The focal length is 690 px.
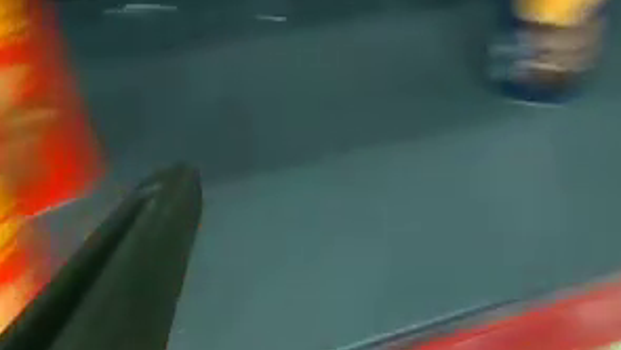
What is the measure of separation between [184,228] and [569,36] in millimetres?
368

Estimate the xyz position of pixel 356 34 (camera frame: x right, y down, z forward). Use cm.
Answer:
(3.7, -10.7, 53.8)

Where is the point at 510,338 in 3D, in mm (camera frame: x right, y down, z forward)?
(102, 83, 340)

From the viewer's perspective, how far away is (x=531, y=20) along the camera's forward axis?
0.430 m

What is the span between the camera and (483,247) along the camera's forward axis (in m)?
0.374

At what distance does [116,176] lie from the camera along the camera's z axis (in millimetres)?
432

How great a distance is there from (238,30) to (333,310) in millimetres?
261

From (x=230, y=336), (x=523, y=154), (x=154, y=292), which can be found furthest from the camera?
(x=523, y=154)

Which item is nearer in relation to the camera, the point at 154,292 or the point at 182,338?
the point at 154,292

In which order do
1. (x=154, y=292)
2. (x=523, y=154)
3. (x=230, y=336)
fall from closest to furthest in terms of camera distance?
1. (x=154, y=292)
2. (x=230, y=336)
3. (x=523, y=154)

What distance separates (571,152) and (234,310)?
0.234 meters

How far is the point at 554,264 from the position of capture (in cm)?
36.1

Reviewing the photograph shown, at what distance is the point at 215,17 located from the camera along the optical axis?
52.2 centimetres

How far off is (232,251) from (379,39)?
0.229m

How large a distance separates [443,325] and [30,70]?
0.235 meters

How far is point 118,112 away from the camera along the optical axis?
478mm

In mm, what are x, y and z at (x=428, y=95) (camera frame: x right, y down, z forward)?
(83, -55, 480)

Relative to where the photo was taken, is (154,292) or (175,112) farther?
(175,112)

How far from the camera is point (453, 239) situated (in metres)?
0.380

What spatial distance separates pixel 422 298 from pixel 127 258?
26.5cm

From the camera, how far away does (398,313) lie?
0.345 meters

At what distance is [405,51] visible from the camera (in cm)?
52.0
